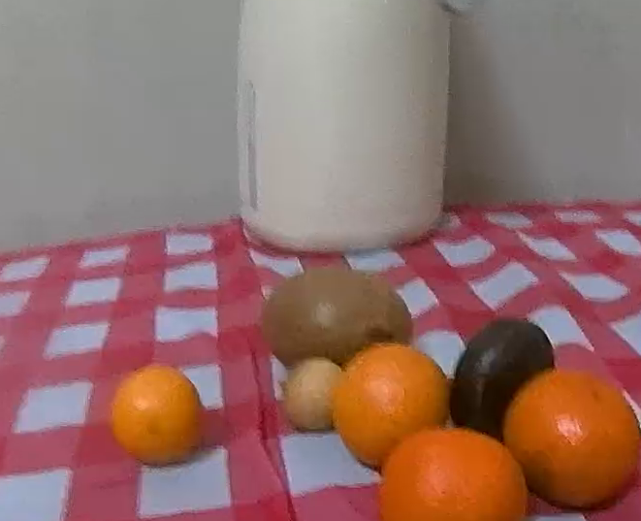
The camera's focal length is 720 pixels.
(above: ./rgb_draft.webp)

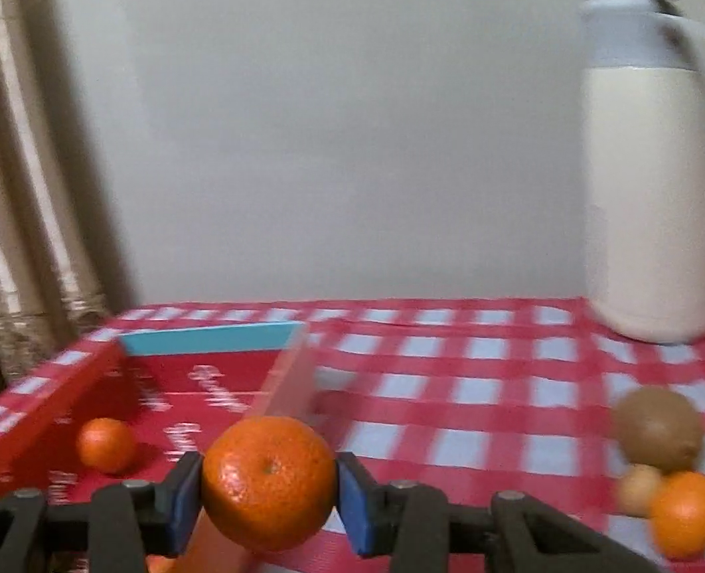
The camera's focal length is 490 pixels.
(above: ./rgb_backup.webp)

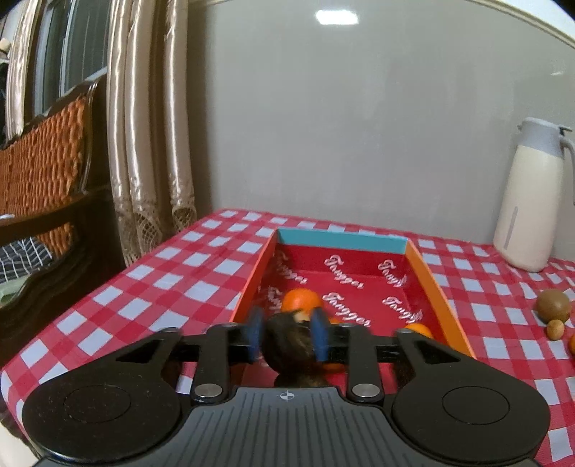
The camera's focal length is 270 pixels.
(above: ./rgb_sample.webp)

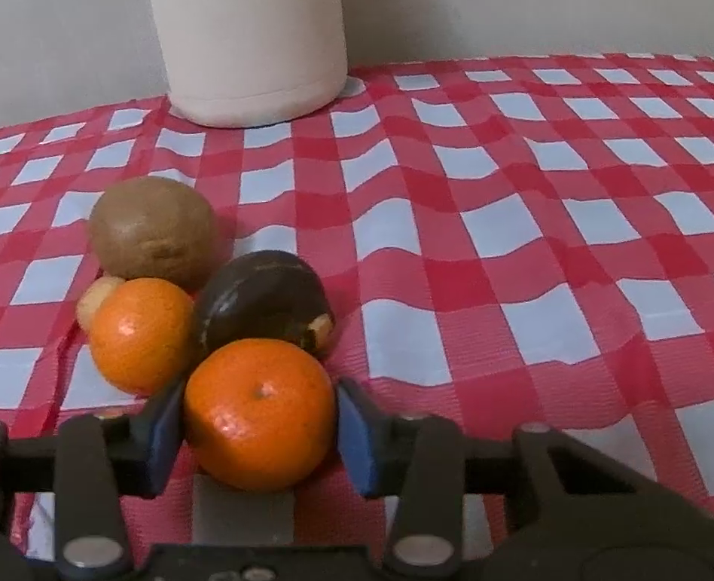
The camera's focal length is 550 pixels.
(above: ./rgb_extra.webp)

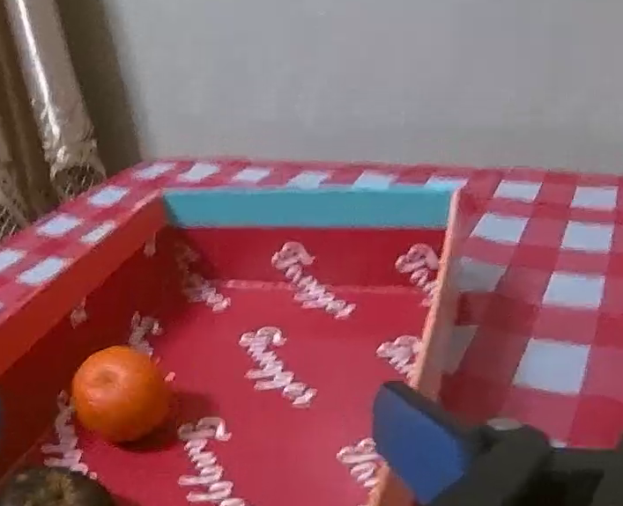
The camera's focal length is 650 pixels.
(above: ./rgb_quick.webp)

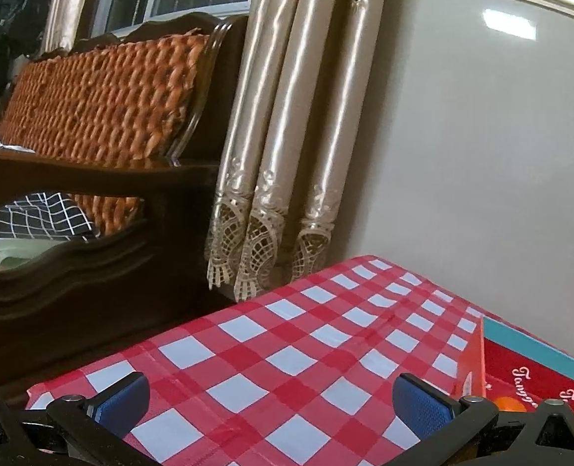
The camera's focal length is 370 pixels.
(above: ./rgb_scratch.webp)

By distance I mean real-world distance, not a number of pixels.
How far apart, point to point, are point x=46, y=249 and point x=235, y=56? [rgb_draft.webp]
~18.2 centimeters
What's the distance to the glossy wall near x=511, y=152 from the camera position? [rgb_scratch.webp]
~49.4 centimeters
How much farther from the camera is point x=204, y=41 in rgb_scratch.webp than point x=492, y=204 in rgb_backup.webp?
17.8 centimeters
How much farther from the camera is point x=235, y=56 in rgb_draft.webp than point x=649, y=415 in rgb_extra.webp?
34.5 centimeters
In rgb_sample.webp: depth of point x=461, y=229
~46.5 centimeters
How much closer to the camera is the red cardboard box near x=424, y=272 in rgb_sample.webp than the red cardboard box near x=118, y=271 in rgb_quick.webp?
7.2 centimeters
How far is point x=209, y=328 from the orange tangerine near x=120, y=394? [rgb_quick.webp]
~8.8 centimeters
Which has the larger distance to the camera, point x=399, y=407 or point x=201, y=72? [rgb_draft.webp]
Point x=201, y=72
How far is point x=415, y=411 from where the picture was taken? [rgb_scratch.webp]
~11.0 centimeters
